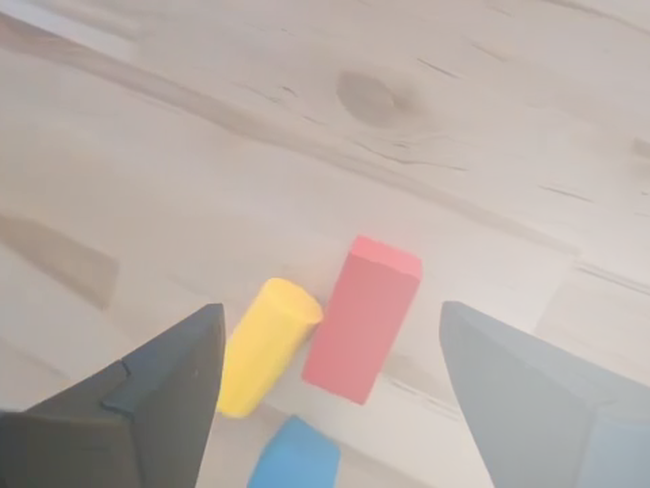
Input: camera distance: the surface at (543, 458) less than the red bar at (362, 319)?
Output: Yep
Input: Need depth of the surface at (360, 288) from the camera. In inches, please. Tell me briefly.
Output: The camera is 6.7 inches from the surface at (360, 288).
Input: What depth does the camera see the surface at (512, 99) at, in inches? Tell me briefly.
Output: The surface at (512, 99) sits about 6.8 inches away.
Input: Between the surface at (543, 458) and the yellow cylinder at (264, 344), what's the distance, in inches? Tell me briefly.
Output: Close to 5.0 inches.
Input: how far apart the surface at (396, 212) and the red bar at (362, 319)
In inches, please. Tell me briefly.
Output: ~1.9 inches
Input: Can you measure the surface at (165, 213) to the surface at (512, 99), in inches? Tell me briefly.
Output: Roughly 6.3 inches.
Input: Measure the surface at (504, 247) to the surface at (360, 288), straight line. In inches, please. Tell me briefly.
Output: The distance is about 2.5 inches.
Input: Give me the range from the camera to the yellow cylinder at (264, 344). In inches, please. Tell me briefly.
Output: The depth is 7.3 inches.
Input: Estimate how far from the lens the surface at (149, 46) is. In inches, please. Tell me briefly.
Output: Roughly 7.6 inches.
